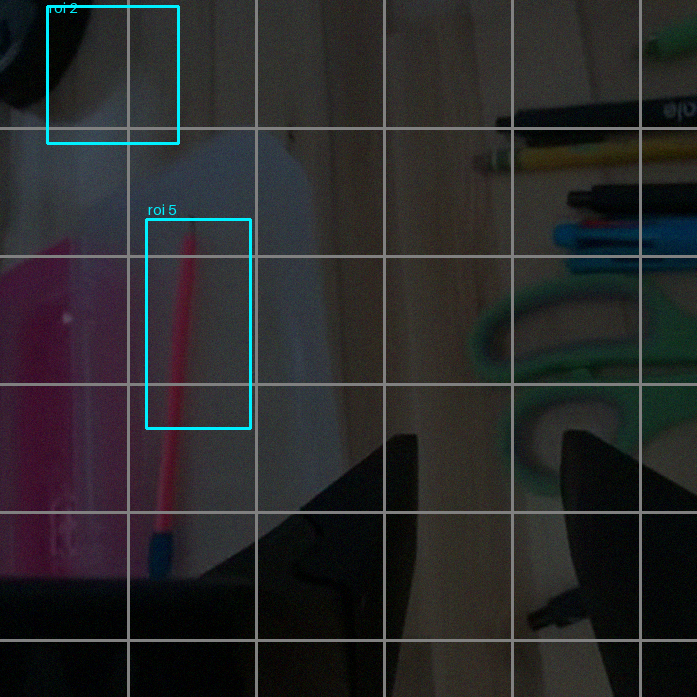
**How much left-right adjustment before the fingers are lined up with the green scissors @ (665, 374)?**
right: 0.063 m

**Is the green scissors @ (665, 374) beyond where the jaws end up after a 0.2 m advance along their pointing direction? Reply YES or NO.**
NO

